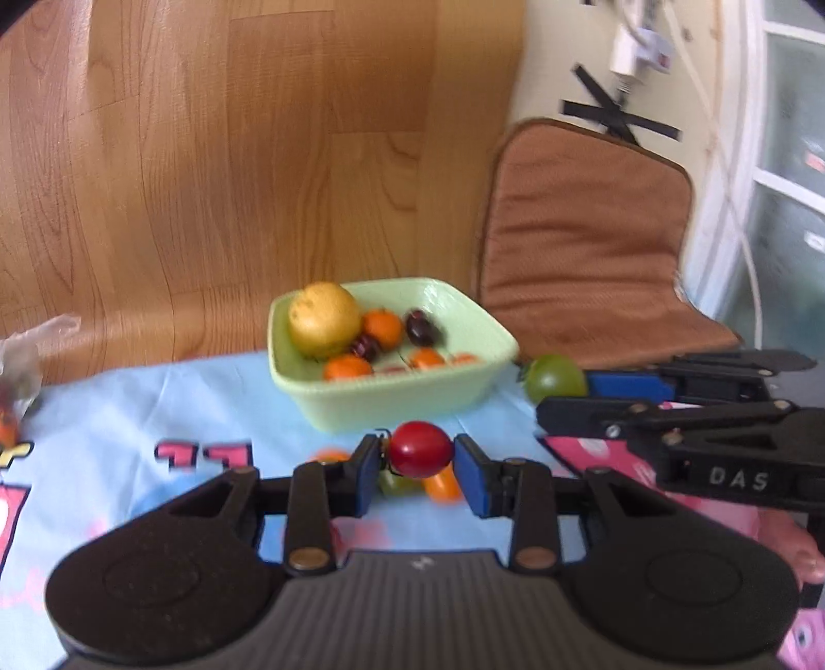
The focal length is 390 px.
To spot the brown cushion near (588,257) near the end of an edge-to-edge sweep of the photo, should the sweep begin at the right or left edge?
left
Plotting raw top-origin pixel (x, y) centers on a standard y-up chart, which point sits nearer the chart's bottom, the red tomato near (420,449) or the yellow fruit near (324,318)?
the yellow fruit
Poking the brown cushion near (588,257) so it moves toward the image's vertical centre line: right or left side?
right
